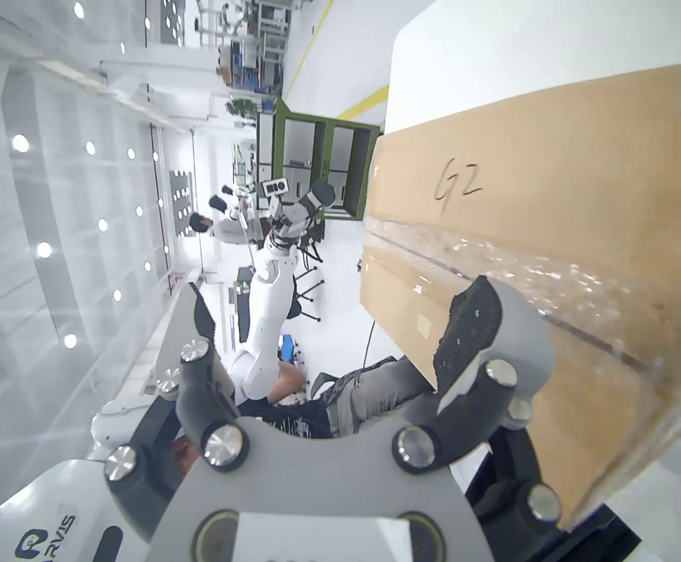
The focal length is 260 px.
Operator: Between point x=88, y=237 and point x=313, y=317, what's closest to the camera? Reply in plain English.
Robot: Point x=313, y=317.
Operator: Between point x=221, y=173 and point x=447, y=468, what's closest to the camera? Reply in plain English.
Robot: Point x=447, y=468.
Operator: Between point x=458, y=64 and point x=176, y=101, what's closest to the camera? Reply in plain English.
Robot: Point x=458, y=64.
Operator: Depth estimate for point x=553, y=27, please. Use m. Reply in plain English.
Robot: Roughly 0.24 m.
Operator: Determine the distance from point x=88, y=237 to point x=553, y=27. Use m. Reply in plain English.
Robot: 5.91 m or so.
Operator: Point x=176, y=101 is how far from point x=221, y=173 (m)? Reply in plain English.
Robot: Estimated: 1.93 m.
